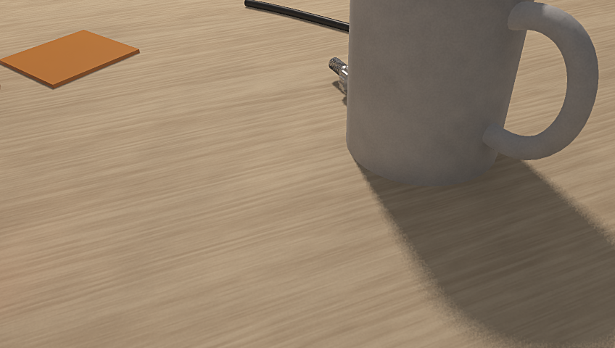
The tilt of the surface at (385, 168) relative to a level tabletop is 90°.
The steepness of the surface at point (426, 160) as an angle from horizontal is 90°.
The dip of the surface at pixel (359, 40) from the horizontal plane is 90°.
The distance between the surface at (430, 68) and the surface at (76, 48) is 0.269 m.
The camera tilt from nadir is 53°.
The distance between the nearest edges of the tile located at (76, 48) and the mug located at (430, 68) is 0.173 m.
